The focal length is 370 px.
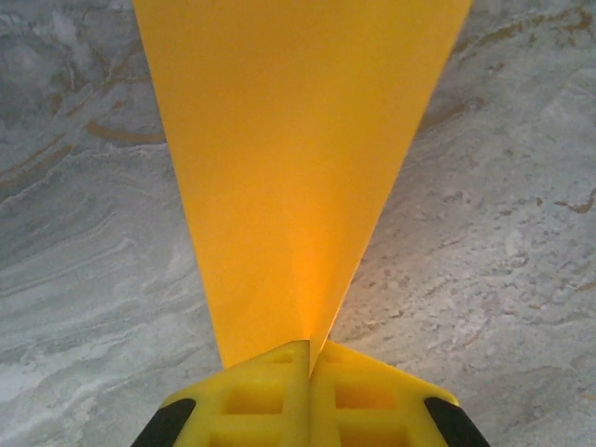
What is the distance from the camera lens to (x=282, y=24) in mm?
94

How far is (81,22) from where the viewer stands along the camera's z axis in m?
0.097

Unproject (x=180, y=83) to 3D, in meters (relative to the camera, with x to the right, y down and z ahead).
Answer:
(-0.032, -0.037, 0.096)

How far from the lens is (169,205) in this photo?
9.7 centimetres

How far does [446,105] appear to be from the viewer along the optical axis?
0.097 m

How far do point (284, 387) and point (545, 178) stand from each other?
3.40 inches

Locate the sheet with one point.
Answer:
(298, 168)

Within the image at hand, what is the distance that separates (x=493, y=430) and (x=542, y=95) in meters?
0.091

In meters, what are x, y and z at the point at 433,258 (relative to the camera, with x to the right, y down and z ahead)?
(0.035, 0.009, 0.097)

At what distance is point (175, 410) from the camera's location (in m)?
0.061

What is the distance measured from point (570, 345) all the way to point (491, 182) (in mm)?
49

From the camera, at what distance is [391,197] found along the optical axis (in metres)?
0.097

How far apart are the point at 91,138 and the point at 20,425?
0.078m

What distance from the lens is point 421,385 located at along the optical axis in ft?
0.221

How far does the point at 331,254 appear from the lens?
0.095 m
